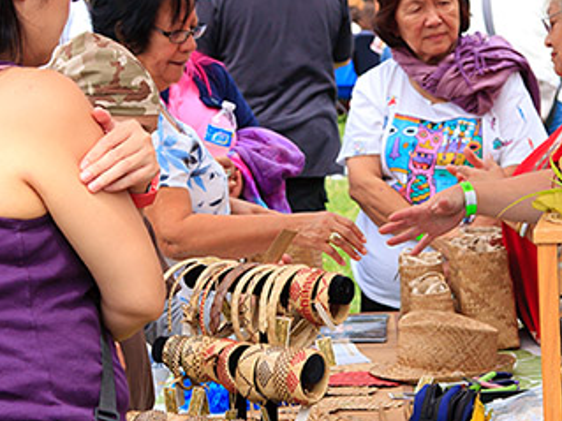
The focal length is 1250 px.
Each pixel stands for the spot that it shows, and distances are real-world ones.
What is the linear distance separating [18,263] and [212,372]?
1.12 metres

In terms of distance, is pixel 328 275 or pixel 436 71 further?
pixel 436 71

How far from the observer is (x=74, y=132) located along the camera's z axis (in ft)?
5.14

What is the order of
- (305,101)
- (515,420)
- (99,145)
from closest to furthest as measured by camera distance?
(99,145)
(515,420)
(305,101)

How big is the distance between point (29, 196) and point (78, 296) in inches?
6.0

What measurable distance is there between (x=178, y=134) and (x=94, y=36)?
0.36 metres

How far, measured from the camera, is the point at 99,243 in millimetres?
1571

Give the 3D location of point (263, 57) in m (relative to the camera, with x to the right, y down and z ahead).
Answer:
(-0.08, -0.67, 5.46)

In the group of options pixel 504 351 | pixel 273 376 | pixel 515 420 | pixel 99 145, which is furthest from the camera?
pixel 504 351

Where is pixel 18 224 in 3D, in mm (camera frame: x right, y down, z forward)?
(-318, 17, 1531)

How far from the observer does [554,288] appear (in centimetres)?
227

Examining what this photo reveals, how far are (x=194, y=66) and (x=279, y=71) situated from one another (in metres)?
1.54

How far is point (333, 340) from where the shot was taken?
3697mm

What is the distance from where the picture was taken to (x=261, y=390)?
8.31 feet

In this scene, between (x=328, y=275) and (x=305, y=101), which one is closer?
(x=328, y=275)

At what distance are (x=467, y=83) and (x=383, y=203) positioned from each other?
46cm

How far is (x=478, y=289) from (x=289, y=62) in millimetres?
2218

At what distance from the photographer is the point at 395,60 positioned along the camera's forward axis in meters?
4.13

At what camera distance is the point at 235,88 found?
4.18 metres

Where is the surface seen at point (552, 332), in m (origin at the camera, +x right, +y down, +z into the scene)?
(0.50, 0.22, 2.28)

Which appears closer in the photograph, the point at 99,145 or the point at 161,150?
the point at 99,145

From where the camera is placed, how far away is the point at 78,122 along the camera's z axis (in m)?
1.58

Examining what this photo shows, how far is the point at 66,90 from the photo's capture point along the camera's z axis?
5.21 ft
